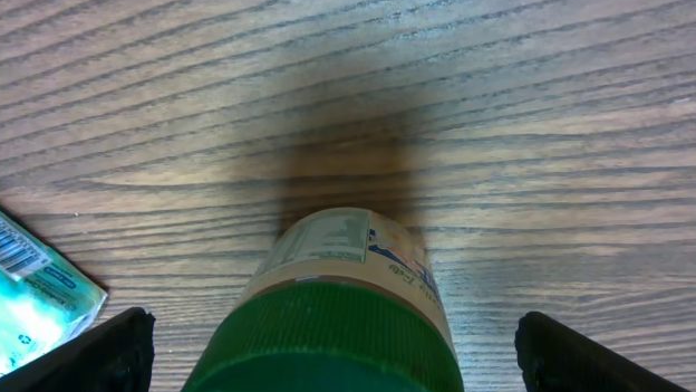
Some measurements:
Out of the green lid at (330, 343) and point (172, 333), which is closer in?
green lid at (330, 343)

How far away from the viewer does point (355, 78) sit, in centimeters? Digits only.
13.0

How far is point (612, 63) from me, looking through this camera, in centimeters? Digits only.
12.2

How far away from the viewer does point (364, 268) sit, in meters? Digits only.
0.092

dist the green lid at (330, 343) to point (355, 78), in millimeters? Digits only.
94

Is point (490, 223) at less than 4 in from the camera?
No.

